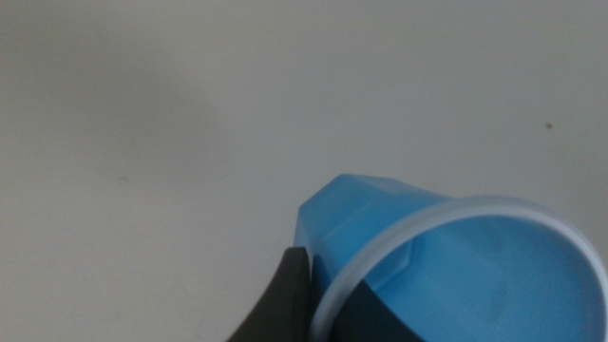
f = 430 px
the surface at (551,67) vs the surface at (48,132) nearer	The surface at (48,132)
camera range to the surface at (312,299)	9.9 centimeters
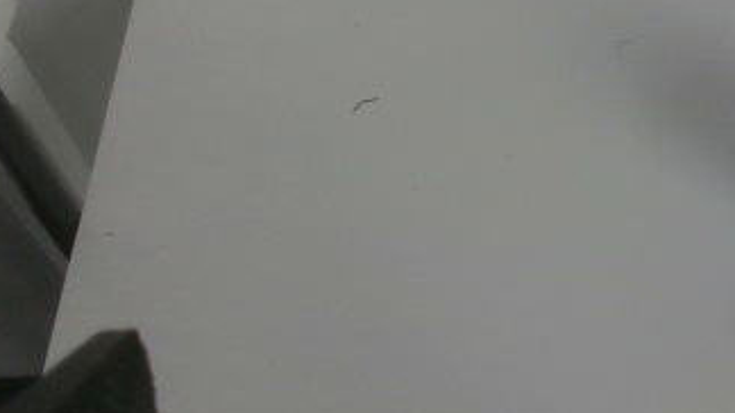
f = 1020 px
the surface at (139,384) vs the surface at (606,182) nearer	The surface at (139,384)
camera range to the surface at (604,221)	49.8 centimeters
